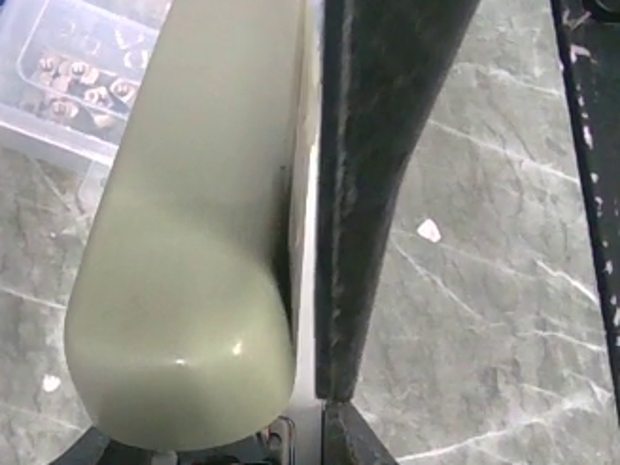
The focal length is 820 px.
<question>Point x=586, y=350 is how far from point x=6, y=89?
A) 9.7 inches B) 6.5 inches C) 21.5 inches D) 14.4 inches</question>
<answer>A) 9.7 inches</answer>
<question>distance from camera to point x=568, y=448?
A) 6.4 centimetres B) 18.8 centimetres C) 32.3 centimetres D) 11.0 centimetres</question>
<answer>C) 32.3 centimetres</answer>
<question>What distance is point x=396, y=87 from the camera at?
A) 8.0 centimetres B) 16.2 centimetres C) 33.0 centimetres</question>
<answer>A) 8.0 centimetres</answer>
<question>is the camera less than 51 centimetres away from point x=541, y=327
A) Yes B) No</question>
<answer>A) Yes</answer>
